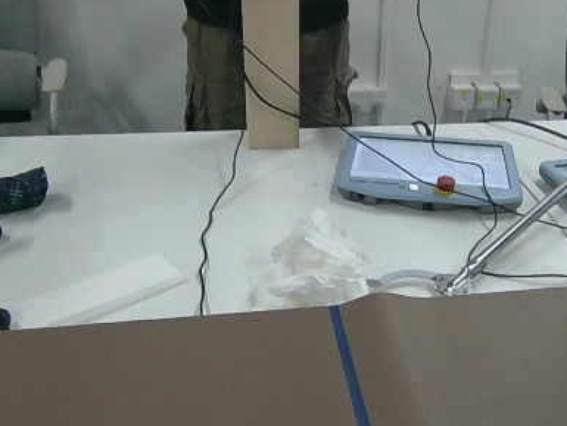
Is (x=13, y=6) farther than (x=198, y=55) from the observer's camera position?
Yes

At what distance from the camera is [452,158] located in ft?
3.790

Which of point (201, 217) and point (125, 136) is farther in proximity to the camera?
point (125, 136)

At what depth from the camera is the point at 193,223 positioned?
1.042 meters

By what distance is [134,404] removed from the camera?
0.589 meters

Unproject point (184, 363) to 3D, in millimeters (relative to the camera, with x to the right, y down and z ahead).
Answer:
(-87, 134, 629)

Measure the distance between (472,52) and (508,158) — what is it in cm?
159.7

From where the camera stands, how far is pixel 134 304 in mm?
877

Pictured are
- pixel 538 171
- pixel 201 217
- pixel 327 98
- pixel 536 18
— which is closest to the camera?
pixel 201 217

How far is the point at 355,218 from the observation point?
1052 millimetres

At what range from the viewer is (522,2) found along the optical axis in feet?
8.278

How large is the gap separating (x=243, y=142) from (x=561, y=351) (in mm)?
790

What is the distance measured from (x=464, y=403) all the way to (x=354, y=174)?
587 millimetres

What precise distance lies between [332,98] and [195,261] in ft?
2.532

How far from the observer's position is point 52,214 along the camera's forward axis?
3.502 feet

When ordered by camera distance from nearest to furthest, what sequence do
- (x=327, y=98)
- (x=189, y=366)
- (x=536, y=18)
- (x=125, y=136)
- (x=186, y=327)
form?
(x=189, y=366) < (x=186, y=327) < (x=125, y=136) < (x=327, y=98) < (x=536, y=18)

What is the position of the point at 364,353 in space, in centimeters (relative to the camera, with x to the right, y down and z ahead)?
(7.5, 13.0, 63.3)

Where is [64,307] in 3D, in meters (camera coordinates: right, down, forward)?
(-0.266, 0.115, 0.870)

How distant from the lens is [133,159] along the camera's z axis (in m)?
1.225

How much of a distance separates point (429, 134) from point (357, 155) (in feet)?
0.556

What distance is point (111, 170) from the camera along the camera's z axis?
1192 millimetres

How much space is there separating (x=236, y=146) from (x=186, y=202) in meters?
0.218

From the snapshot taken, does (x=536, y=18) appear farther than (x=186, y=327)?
Yes
